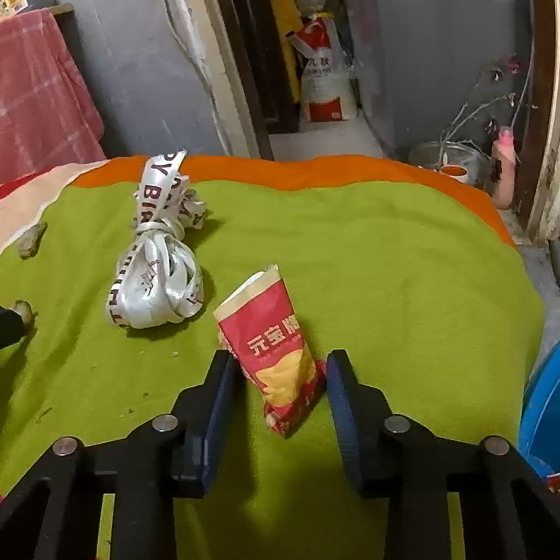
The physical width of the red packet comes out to 0.9 inches.
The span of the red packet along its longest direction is 1.9 inches.
